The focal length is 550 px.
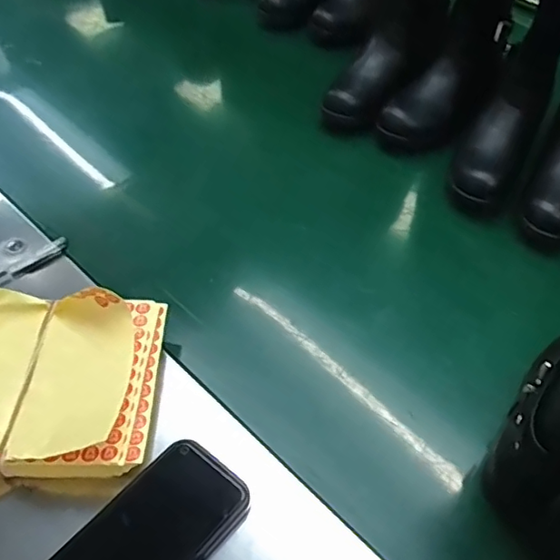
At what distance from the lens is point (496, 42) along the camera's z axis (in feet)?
2.302

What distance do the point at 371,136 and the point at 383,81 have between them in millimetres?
87

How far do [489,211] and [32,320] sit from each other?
20.50 inches

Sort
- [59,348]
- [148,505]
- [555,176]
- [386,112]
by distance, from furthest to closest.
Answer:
[386,112] > [555,176] > [59,348] > [148,505]

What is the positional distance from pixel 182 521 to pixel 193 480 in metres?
0.030

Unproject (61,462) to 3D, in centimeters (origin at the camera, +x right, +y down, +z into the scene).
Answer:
(-16.1, 13.7, 42.5)

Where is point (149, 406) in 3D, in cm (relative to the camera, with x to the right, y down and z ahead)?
(-10.6, 10.5, 46.7)

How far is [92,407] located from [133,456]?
5.0cm

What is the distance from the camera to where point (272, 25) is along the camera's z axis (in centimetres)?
95.3

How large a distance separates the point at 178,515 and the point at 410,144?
0.549 meters

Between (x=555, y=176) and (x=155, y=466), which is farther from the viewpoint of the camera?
(x=555, y=176)

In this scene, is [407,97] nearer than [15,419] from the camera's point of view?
No

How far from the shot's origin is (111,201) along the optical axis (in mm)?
1959

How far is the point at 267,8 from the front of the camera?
92.6 centimetres

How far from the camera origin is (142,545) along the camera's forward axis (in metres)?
0.400

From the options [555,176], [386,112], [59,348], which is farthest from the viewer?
[386,112]

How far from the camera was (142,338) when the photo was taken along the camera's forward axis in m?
0.502

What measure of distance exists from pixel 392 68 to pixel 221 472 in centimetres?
57.5

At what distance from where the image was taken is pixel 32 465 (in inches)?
16.71

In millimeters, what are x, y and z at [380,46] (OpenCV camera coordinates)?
(136, -307, 750)

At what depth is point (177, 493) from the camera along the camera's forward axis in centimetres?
42.0

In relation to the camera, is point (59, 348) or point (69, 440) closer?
point (69, 440)

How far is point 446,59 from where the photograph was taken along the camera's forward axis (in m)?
0.726
